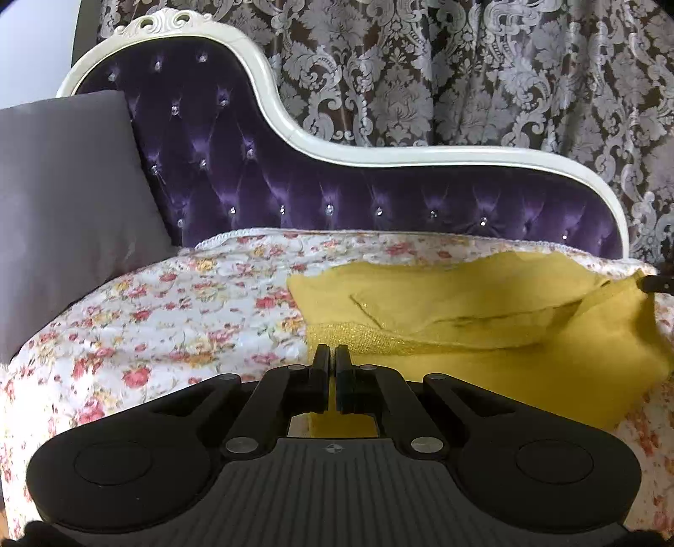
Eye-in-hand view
**Which object has the greater depth, pixel (389,166) or pixel (443,328)?**
pixel (389,166)

**Tell me the distance from the camera to pixel (388,268). [cm] Leave out the unit.**
41.0

**Say the depth of pixel (362,208). [cm] Leave out the unit.**
58.1

**Given pixel (277,325) and pixel (520,439), return the one farther from the camera.**
pixel (277,325)

**Quick one: depth of pixel (149,253)? [cm] Leave out the unit.**
44.3

**Next, the distance between pixel (389,166) and pixel (362,208). [cm] Leave out the unit.**
9.9

